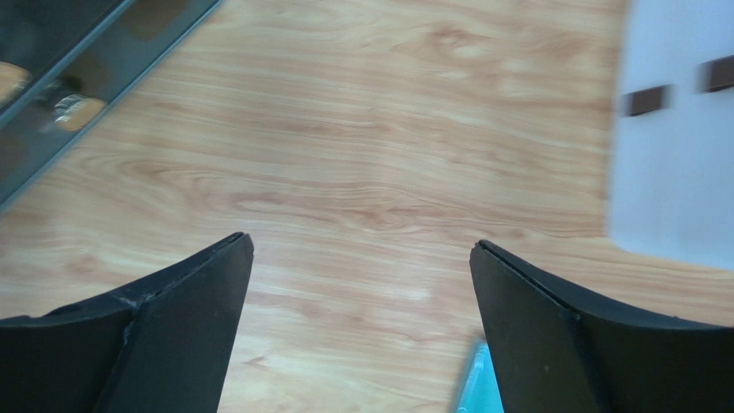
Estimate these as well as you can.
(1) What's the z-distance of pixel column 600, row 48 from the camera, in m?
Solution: 0.375 m
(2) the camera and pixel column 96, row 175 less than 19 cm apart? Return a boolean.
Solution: false
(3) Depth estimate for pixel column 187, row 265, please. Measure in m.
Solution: 0.111 m
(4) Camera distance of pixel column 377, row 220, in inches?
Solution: 14.6 in
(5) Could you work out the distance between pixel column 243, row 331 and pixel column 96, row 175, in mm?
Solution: 215 mm
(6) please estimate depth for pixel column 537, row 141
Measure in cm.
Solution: 37.5 cm
